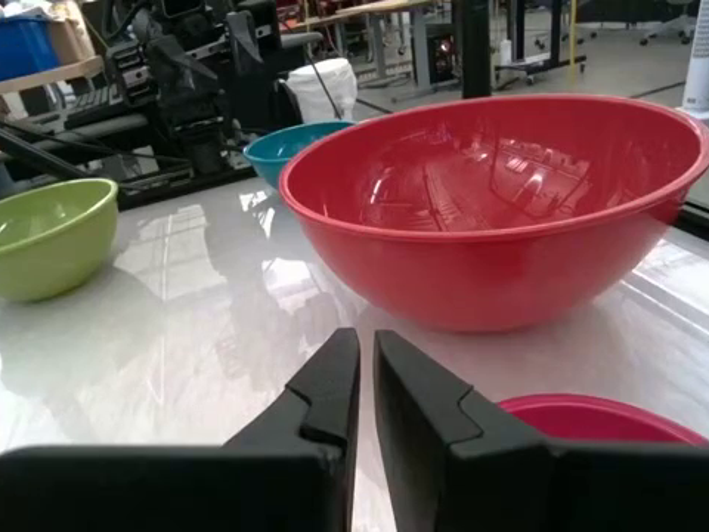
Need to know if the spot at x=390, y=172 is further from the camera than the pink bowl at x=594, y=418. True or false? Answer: True
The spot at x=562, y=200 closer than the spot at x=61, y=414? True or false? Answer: False
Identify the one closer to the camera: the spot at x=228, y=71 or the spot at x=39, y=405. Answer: The spot at x=39, y=405
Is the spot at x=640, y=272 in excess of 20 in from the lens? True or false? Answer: False
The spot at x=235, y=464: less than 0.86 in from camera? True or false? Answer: False
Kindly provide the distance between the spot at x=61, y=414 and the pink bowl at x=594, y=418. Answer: 13.0 in
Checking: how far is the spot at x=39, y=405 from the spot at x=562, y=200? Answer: 16.5 in
